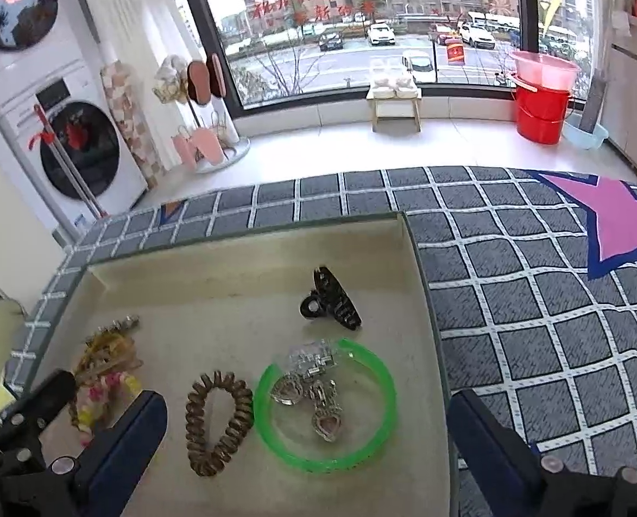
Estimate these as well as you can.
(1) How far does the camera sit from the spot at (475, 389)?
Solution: 0.160 m
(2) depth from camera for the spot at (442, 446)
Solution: 0.127 m
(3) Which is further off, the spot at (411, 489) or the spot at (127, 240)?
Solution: the spot at (127, 240)
